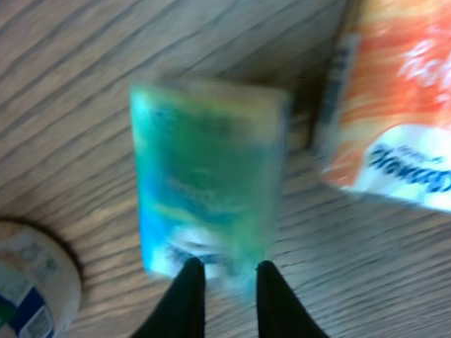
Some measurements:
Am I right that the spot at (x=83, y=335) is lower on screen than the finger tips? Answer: Yes.
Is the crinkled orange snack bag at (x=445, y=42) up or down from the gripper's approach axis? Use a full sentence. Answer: To aim directly at the crinkled orange snack bag at (x=445, y=42), the end effector must shift, in its own frame, up.
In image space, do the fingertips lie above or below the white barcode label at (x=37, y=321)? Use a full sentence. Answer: The fingertips appear above the white barcode label at (x=37, y=321) in the picture.
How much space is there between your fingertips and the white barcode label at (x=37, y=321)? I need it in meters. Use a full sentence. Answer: The distance from the fingertips to the white barcode label at (x=37, y=321) is 0.090 meters.
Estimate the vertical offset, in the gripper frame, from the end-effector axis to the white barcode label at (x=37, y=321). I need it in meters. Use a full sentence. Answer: The TCP, moving up or down in gripper coordinates to center on the white barcode label at (x=37, y=321), needs to go 0.039 meters down.
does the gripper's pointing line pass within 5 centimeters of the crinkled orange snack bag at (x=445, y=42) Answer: No.
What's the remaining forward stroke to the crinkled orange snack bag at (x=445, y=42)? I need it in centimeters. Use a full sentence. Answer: To be level with the crinkled orange snack bag at (x=445, y=42), the gripper must still advance 2.3 centimeters.
